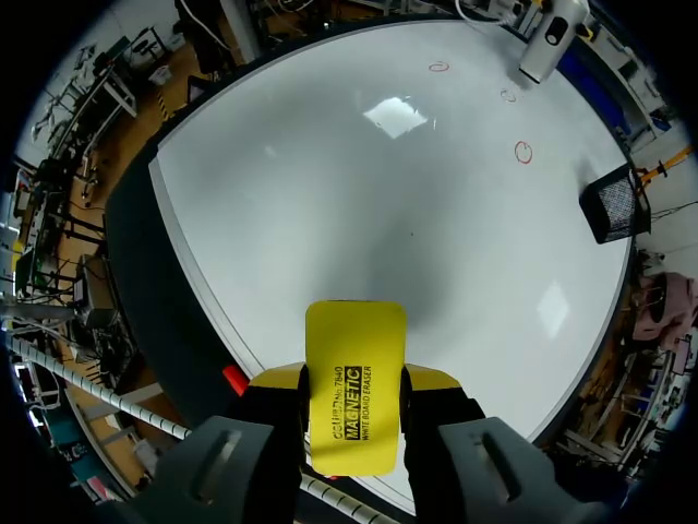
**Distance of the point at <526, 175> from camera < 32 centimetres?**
yes

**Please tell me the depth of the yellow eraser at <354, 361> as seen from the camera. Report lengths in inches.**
Around 3.7 inches.

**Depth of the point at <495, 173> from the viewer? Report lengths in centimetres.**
Around 18.5 centimetres.

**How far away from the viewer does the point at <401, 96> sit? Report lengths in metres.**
Close to 0.197 metres.

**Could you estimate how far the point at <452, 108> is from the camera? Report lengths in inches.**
About 7.7 inches from the camera.

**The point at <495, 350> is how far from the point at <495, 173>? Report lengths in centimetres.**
About 16.9 centimetres apart.

